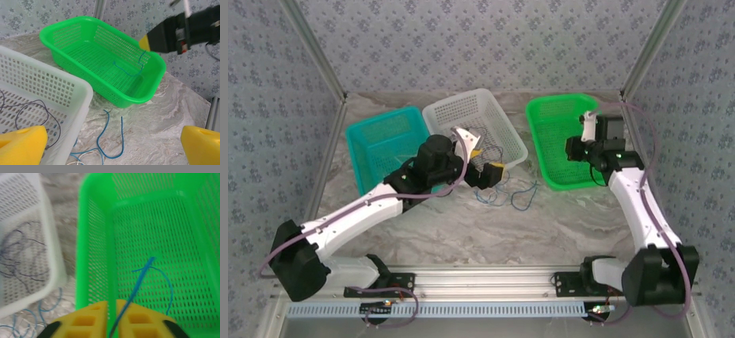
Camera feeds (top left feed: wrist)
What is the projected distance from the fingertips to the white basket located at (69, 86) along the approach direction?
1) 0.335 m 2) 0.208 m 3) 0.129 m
2
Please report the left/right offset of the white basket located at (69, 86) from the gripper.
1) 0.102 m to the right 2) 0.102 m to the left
2
